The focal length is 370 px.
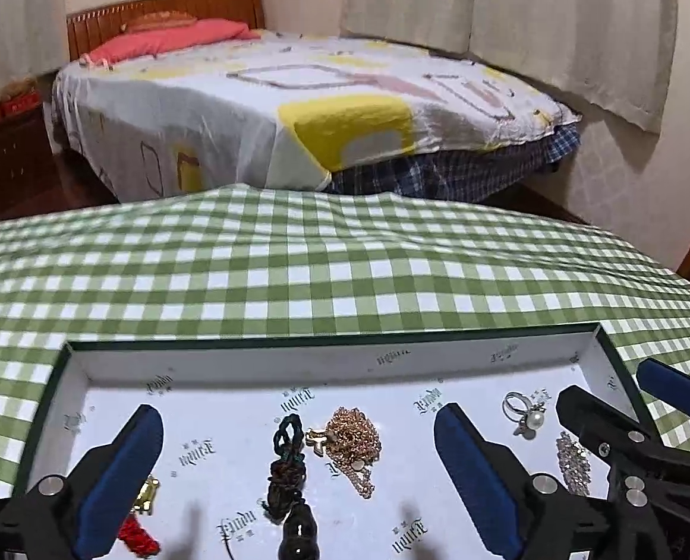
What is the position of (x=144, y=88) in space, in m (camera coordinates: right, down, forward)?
(-0.378, -0.390, 0.572)

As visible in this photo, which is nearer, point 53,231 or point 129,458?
point 129,458

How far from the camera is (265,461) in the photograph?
0.155 metres

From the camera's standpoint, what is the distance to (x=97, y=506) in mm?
56

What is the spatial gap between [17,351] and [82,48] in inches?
86.73

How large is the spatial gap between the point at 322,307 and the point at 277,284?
0.037 metres

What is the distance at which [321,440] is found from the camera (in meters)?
0.166

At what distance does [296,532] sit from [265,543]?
0.018 metres

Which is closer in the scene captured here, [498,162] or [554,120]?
[498,162]

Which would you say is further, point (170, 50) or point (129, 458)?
point (170, 50)

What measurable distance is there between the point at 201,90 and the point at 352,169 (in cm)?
25.0

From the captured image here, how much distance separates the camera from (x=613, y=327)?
10.18 inches

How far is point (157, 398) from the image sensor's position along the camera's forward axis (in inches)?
6.75

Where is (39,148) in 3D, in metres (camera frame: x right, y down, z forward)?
(-1.510, -0.725, 1.292)

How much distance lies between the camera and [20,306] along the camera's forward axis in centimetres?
20.6

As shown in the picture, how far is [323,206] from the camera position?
36.8cm

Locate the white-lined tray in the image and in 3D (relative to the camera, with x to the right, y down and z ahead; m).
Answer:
(328,364), at (-0.008, 0.043, 0.185)

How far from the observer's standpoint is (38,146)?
1.286 meters
